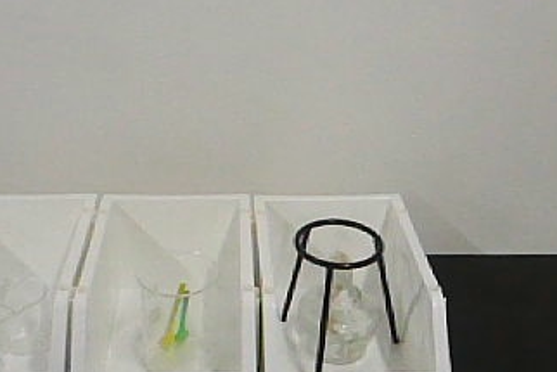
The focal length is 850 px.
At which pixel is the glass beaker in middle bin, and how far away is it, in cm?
(161, 284), 90.6 cm
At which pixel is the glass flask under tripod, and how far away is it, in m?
(336, 324), 0.810 m
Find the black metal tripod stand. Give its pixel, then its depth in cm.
(301, 237), 88.9 cm
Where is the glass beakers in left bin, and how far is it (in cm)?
(6, 329), 83.3 cm
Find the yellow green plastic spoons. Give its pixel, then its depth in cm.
(177, 331), 82.1 cm
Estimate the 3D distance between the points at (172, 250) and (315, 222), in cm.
15.4
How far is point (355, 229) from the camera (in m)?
0.892
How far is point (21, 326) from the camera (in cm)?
85.5
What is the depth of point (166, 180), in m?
0.946
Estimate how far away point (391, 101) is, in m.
0.911
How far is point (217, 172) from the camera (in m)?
0.944
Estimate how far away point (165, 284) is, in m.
0.906
